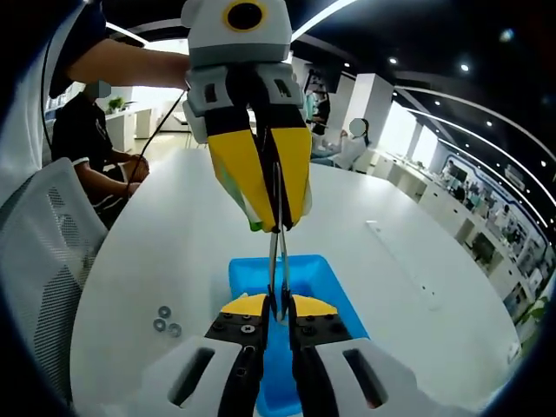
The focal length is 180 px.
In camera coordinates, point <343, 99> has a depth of 365.9 centimeters.
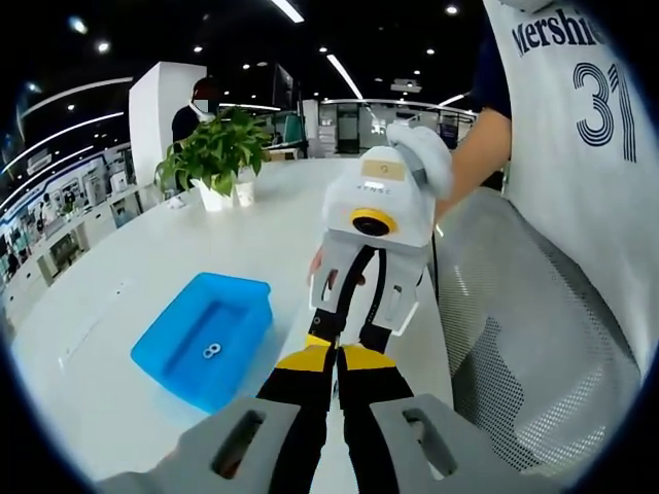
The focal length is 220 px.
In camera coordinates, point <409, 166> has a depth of 12.1 centimeters.
